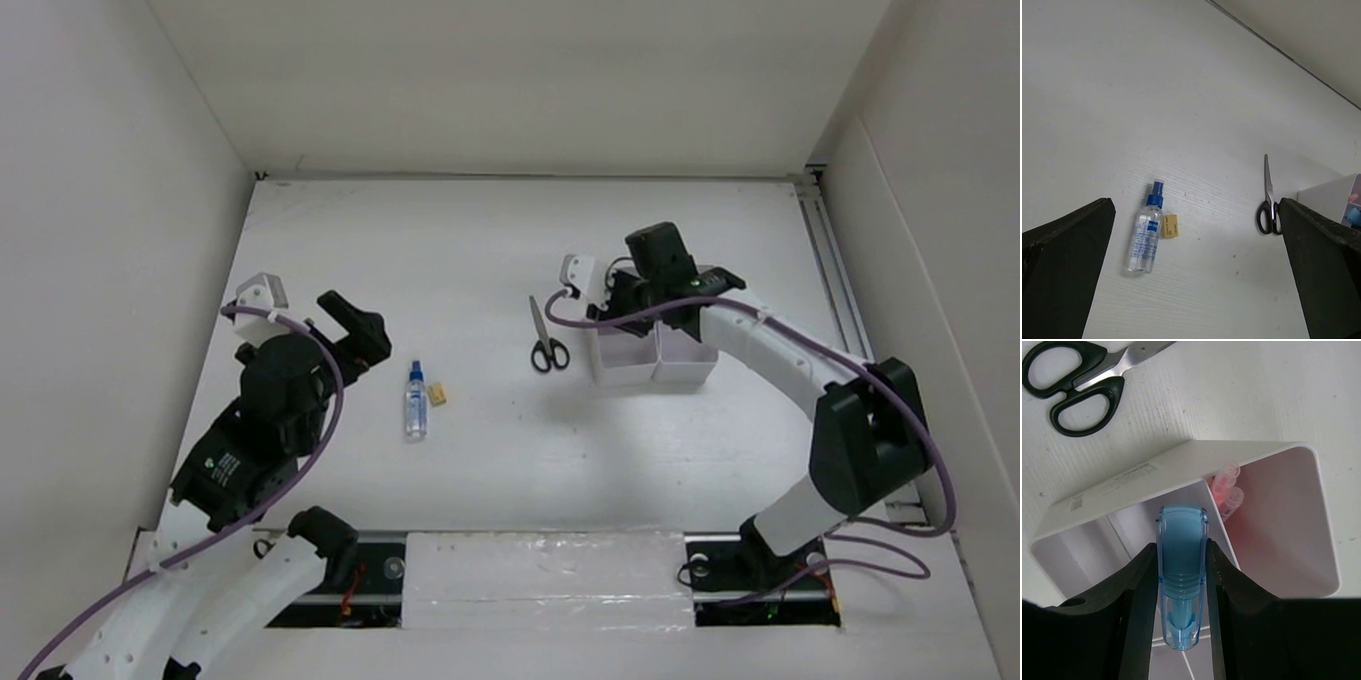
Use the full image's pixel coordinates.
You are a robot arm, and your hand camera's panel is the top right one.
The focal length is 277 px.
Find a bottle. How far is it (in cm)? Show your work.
Position in the image: (1145, 229)
Opposite edges: (1137, 272), (1156, 179)
Size in the image = sqrt((1156 - 1137)^2 + (272 - 179)^2) = 95 px
Actual size ≈ 12.9 cm
Distance from the camera = focal length * actual size / size in the image = 277 * 12.9 / 95 = 37.6 cm
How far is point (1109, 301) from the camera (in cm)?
35.0
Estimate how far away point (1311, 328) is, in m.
0.108
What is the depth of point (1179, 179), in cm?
44.3
